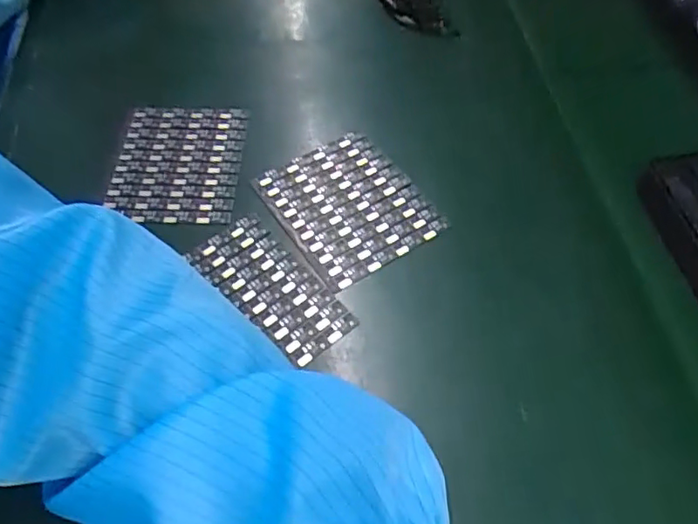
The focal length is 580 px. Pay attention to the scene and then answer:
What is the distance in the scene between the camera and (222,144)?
1.289 ft

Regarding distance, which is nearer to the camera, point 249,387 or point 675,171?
point 249,387

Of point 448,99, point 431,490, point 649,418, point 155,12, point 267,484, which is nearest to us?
point 267,484

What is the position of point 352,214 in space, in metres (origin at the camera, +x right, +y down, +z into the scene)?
(0.002, -0.029, 0.357)

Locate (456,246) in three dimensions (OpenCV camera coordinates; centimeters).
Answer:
(6.3, -0.9, 33.9)

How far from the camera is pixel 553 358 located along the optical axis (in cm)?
29.7

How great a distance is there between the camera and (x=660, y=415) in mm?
283

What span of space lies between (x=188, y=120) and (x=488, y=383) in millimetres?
263

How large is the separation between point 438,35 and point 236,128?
0.633 feet

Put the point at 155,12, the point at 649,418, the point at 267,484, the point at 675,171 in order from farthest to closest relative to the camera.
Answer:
the point at 155,12 > the point at 675,171 > the point at 649,418 > the point at 267,484

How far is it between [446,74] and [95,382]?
0.357 meters

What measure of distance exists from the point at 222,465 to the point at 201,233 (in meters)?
0.175

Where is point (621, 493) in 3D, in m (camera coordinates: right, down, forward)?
(0.125, 0.106, 0.268)

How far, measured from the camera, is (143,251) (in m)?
0.257

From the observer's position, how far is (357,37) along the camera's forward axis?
458 mm

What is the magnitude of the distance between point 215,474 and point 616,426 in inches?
7.49

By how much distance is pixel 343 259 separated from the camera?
1.109 feet

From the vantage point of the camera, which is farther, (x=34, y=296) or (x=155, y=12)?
(x=155, y=12)

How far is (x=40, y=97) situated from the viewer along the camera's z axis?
1.577 feet

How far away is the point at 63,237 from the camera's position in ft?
0.788

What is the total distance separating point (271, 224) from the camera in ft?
1.155

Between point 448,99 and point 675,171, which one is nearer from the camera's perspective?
point 675,171

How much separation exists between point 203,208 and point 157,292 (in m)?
0.129
